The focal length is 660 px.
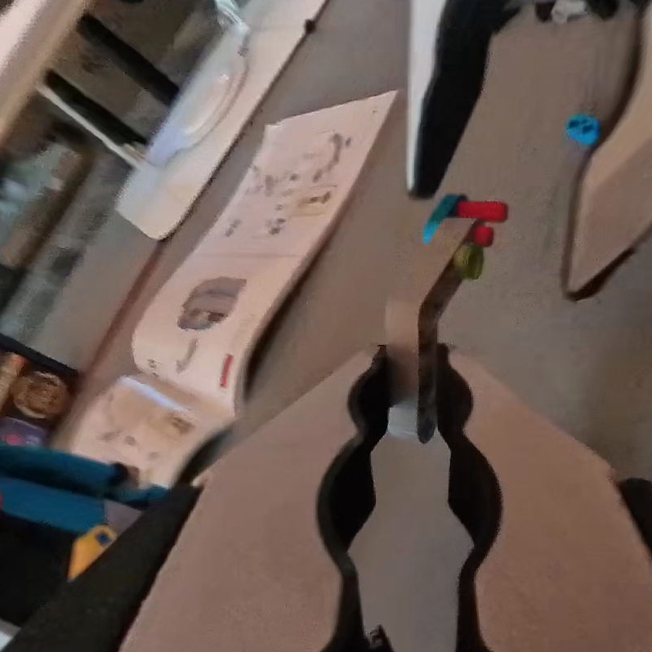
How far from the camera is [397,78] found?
367mm

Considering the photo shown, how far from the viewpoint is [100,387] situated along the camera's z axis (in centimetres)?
46.0

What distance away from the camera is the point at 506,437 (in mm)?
99

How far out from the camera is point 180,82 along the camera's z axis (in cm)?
346.0

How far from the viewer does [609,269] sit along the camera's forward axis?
4.91 inches

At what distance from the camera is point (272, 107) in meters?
0.48

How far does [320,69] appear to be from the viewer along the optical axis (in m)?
0.45
